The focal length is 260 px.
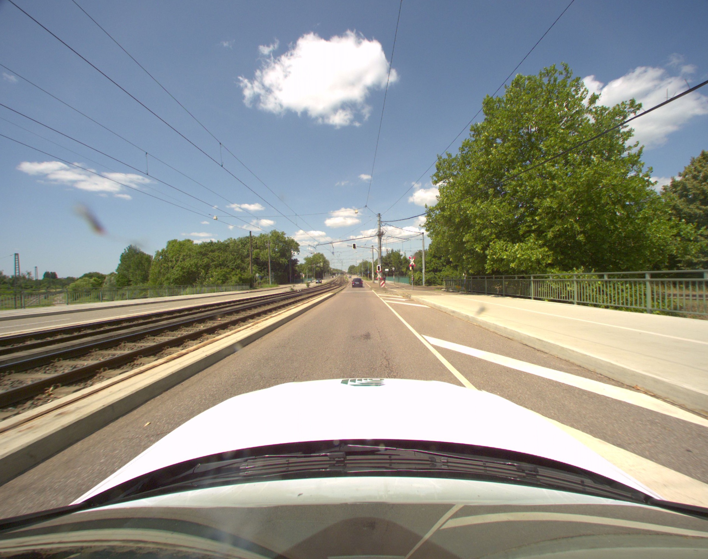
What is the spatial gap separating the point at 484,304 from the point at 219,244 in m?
60.1

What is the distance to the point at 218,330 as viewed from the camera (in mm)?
7466

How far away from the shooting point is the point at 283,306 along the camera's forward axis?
14087 millimetres

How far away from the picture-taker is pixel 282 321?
932 centimetres

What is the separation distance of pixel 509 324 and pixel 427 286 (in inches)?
1353

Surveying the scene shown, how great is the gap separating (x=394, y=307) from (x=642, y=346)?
33.5ft

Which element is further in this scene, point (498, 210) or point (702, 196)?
point (702, 196)

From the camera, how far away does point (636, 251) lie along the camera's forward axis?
525 inches

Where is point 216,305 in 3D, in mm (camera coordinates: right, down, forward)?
(-8527, 1652, 15886)

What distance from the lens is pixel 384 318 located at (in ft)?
33.5

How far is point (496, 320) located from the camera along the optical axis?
25.5 ft

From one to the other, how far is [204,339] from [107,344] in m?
1.92

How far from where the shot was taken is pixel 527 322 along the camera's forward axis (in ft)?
23.5

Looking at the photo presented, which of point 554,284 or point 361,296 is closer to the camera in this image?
point 554,284

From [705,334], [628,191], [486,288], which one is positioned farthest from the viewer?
[486,288]

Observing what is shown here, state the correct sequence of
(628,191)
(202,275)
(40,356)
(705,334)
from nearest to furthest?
(40,356) → (705,334) → (628,191) → (202,275)

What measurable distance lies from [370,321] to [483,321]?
146 inches

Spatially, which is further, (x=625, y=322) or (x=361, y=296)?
(x=361, y=296)

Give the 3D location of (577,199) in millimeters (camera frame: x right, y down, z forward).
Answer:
(10638, -3760, 12929)

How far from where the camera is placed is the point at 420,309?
13.3m

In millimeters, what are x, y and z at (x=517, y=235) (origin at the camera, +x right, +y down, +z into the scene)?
(10860, -2841, 18125)

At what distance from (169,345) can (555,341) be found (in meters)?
7.98

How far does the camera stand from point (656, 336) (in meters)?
5.16
